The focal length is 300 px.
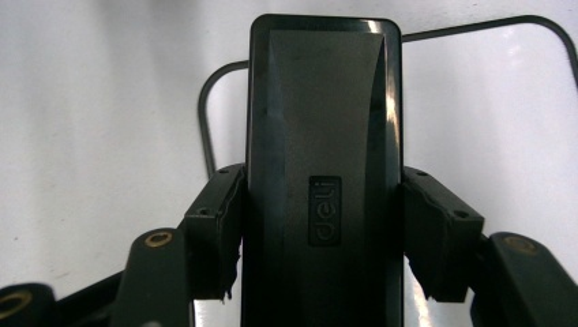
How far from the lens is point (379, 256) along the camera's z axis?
7.8 cm

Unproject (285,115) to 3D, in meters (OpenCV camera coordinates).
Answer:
(-0.001, -0.013, 0.080)

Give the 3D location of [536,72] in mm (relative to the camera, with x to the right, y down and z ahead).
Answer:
(108, -39, 128)

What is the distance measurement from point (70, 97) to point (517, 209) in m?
0.191

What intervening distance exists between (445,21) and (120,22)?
0.141 metres

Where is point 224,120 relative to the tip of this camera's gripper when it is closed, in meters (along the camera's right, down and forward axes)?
(-0.035, -0.024, 0.008)

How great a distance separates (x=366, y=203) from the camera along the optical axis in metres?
0.079

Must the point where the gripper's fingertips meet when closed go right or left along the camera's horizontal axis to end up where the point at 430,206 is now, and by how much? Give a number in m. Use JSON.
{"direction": "right", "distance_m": 0.024}

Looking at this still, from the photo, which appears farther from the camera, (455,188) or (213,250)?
(455,188)

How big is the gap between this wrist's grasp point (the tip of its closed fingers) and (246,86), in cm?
4.7

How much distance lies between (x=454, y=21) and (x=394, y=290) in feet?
0.394

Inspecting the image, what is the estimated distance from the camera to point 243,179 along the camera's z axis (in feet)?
0.277

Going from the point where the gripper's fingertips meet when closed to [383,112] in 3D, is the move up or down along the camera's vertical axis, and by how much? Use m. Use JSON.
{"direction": "up", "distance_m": 0.020}

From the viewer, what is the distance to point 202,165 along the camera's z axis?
0.121 meters

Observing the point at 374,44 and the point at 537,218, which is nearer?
the point at 374,44

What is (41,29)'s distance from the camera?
0.123m

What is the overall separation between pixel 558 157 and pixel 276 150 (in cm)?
12.7

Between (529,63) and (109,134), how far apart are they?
18.1cm

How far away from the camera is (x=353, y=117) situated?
0.080 m

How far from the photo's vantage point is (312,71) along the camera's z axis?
8.1 centimetres

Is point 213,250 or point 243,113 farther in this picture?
point 243,113

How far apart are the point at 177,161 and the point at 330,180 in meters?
0.070

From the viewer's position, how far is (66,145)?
119 millimetres

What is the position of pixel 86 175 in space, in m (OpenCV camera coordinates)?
(-0.081, 0.005, 0.119)

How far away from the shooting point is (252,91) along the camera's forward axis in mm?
82
